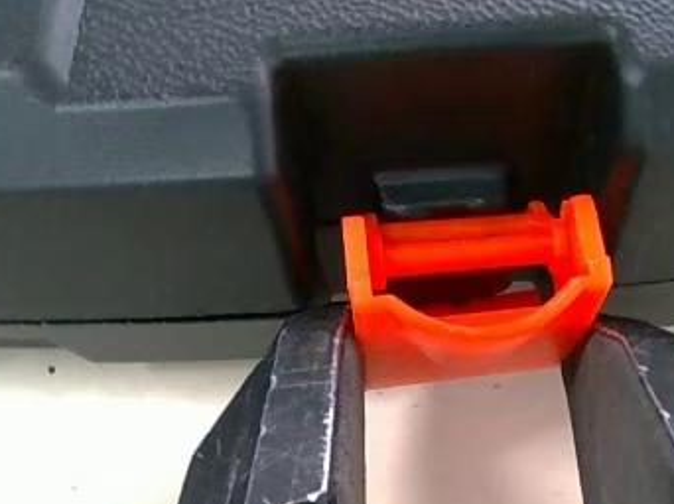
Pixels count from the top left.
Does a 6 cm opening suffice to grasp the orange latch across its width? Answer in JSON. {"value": true}
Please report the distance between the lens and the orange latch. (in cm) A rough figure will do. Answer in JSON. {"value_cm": 9}
